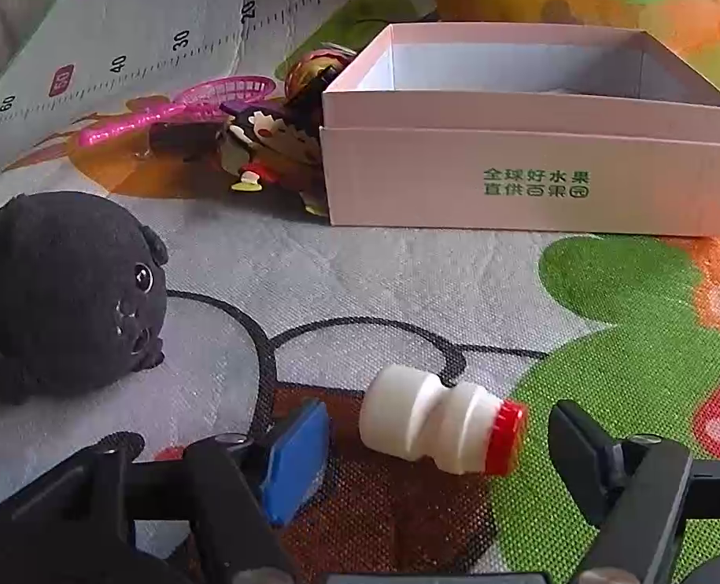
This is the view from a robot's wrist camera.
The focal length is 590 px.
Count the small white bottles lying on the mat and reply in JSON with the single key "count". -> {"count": 1}
What's the depth to the spot at (241, 145)? (Unit: centimeters) Write numbers in words. -> Thirty-one centimetres
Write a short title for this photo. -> Gripper Reaching Toward Scattered Toys
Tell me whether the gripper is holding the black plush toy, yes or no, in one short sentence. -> No, the black plush toy is not in the gripper.
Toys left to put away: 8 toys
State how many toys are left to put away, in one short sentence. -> There are 8 toys left to put away.
Tell me the distance from the viewpoint to the spot at (396, 427). (Unit: centimeters) Write numbers in words. -> Fourteen centimetres
Tell me the distance between the camera and the pink open box at pixel (530, 134). (Unit: centimeters) Write numbers in words. -> Twenty-four centimetres
